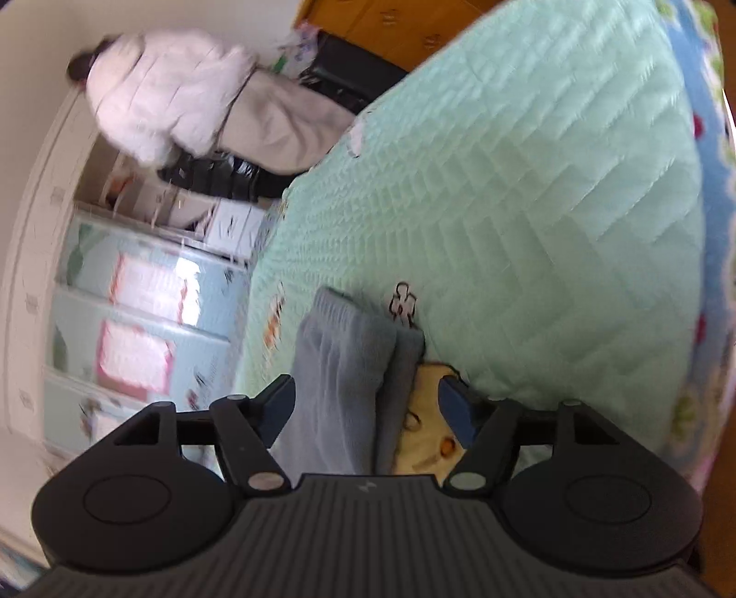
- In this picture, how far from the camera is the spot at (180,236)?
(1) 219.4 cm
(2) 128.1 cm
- (1) 219.4 cm
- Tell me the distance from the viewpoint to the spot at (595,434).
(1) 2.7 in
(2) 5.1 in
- (1) 2.7 in
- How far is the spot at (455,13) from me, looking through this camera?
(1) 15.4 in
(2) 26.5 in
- (2) 26.5 in
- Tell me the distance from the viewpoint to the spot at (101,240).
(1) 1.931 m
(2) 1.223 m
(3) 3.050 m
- (1) 1.931 m
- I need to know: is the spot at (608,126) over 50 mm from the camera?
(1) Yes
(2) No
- (1) Yes
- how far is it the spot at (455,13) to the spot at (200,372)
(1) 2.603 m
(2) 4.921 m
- (1) 2.603 m
